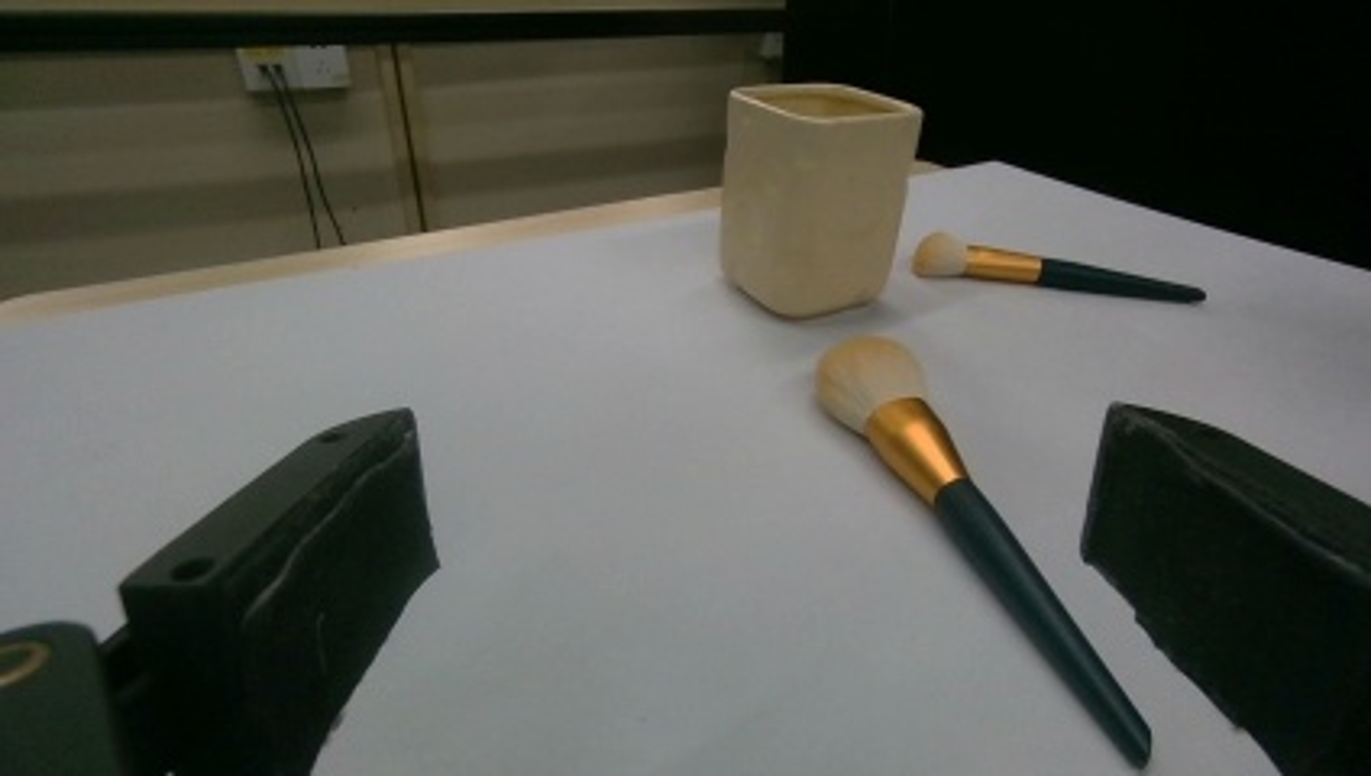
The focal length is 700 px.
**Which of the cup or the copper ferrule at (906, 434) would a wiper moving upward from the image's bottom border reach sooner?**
the copper ferrule

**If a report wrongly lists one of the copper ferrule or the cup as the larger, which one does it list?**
the copper ferrule

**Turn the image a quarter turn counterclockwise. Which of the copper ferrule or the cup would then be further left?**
the cup

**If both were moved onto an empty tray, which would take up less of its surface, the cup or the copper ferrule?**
the copper ferrule

